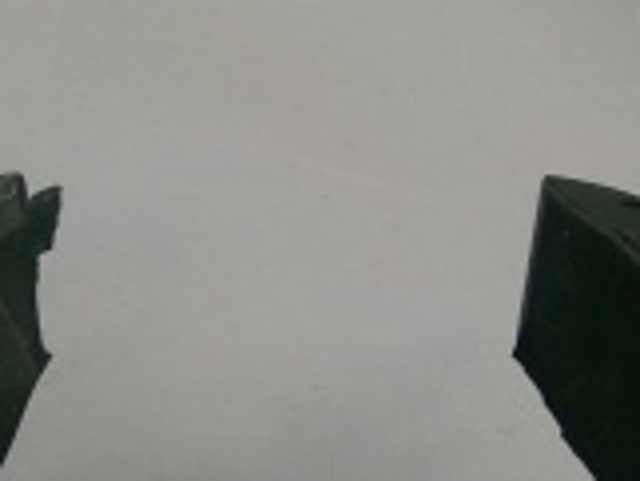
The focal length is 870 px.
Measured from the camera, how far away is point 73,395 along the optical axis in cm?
15.3

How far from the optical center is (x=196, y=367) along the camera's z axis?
16.4 cm

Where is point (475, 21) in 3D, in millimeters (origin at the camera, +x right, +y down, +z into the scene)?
(46, -66, 271)

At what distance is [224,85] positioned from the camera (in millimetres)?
225

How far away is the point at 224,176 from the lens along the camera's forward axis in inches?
7.94

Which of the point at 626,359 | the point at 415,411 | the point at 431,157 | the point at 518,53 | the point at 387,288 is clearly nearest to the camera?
the point at 626,359

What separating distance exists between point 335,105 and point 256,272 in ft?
0.21

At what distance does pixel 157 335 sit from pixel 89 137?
2.35 inches

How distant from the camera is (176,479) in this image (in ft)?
0.48

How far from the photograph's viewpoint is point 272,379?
16.6 centimetres

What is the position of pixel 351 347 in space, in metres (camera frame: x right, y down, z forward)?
(0.006, 0.022, 0.175)

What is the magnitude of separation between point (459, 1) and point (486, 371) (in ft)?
0.47

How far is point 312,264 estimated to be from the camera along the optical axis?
18.9 cm

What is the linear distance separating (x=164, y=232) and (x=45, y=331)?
0.04 metres

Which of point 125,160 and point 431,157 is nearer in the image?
point 125,160

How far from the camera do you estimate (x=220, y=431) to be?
15.5 cm

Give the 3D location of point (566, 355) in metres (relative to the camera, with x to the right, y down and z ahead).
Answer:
(0.028, 0.014, 0.102)

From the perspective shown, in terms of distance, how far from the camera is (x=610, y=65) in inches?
10.65

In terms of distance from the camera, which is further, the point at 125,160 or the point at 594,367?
the point at 125,160

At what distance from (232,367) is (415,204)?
0.07 meters

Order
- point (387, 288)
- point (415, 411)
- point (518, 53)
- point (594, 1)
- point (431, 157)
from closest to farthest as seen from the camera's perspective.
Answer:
point (415, 411) → point (387, 288) → point (431, 157) → point (518, 53) → point (594, 1)

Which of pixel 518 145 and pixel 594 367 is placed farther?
pixel 518 145

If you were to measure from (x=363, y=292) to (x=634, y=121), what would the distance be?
0.365ft
